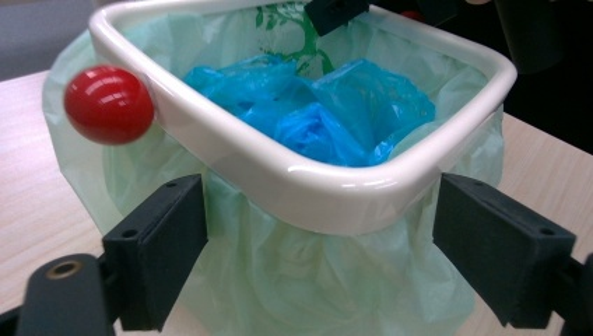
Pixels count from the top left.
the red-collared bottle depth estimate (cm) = Not in the image
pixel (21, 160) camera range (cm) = 25.9
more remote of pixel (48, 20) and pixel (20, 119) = pixel (48, 20)
